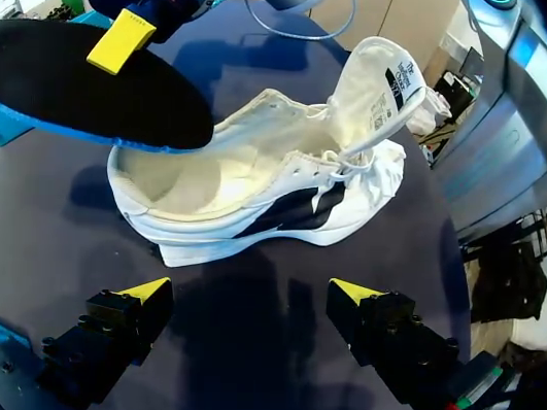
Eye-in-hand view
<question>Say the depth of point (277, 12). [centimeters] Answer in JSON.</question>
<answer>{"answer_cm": 52.7}</answer>
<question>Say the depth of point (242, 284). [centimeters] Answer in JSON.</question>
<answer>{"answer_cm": 19.2}</answer>
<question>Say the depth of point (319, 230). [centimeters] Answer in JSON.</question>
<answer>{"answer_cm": 19.5}</answer>
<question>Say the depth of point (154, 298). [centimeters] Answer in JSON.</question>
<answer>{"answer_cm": 7.5}</answer>
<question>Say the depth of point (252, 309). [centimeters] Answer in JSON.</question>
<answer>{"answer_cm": 18.4}</answer>
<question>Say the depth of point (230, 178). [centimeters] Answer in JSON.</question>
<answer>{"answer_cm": 18.3}</answer>
